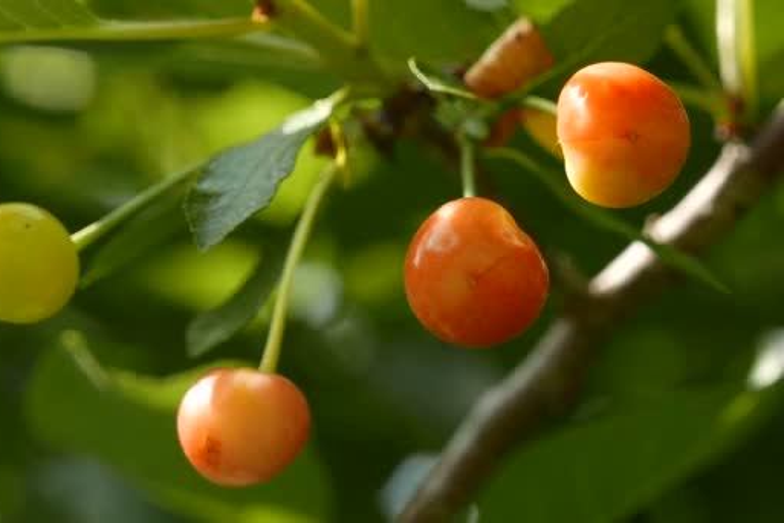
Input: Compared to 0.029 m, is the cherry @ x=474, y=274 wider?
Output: no
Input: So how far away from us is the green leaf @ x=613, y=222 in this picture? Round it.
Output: 0.31 m
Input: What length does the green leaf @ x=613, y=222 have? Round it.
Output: 0.04 m
